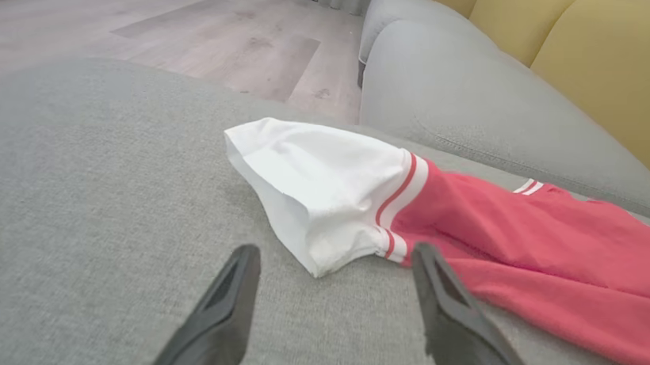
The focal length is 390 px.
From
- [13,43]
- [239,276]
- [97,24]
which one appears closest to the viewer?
[239,276]

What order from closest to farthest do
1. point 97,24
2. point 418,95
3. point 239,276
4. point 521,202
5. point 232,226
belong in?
point 239,276
point 232,226
point 521,202
point 418,95
point 97,24

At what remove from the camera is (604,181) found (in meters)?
0.63

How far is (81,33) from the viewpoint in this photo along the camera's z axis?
146.8 cm

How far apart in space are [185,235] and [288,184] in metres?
0.07

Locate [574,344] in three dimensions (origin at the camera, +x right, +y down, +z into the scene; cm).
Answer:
(15.0, 9.7, 21.8)

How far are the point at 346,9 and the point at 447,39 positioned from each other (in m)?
2.59

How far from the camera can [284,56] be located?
190.5cm

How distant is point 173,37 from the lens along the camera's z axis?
5.570 ft

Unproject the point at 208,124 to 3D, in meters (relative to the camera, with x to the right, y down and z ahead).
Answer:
(-0.098, -0.048, 0.336)

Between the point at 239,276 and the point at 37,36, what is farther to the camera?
the point at 37,36

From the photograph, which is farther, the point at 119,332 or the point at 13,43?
the point at 13,43

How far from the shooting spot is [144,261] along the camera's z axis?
0.20 metres

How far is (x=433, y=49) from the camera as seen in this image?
1.05 m

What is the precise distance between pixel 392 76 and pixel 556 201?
2.174 ft

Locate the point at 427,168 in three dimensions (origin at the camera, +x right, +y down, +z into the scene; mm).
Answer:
(64, -9, 241)

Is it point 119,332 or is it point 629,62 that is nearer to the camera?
point 119,332

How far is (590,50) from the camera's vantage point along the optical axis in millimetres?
1210

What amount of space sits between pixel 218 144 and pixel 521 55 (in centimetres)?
169.9

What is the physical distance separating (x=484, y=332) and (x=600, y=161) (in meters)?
0.74

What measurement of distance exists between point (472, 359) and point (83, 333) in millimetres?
163

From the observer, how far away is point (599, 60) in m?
1.15

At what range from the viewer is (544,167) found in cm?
61.5
